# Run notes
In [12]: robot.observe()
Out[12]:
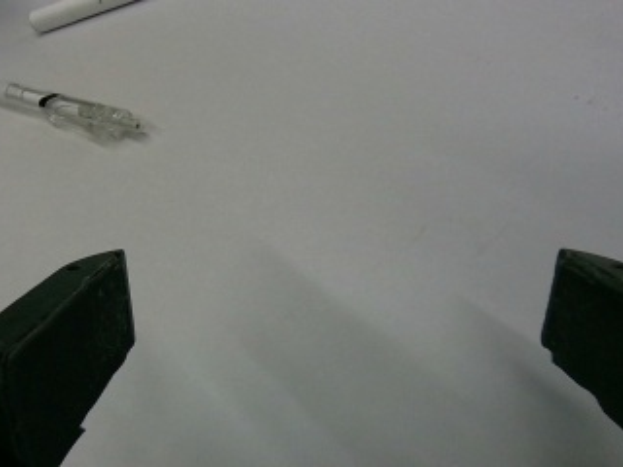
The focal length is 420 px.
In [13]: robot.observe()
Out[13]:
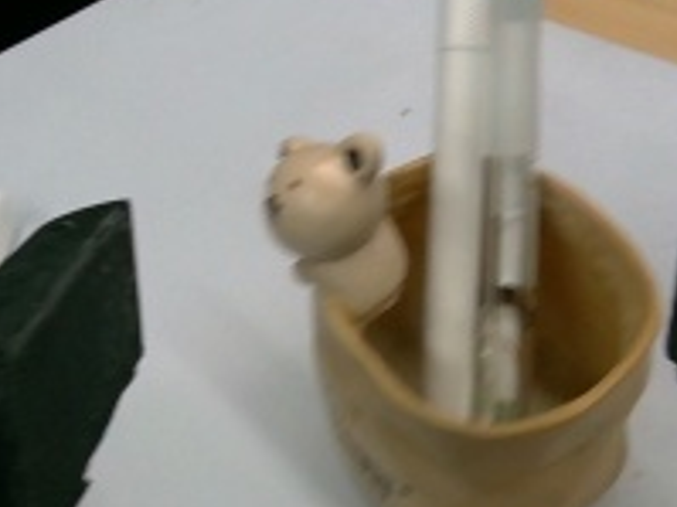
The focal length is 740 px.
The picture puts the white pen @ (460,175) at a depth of 171 millimeters.
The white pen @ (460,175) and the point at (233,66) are 222 millimeters apart.
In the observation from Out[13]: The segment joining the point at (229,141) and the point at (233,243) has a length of 62 millimeters.
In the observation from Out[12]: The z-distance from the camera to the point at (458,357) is 115 millimeters.
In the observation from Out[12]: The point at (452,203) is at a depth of 142 millimeters.
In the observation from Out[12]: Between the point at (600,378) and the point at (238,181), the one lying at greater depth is the point at (238,181).
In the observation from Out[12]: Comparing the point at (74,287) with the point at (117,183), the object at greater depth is the point at (117,183).
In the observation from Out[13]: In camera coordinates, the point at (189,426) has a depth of 235 millimeters.
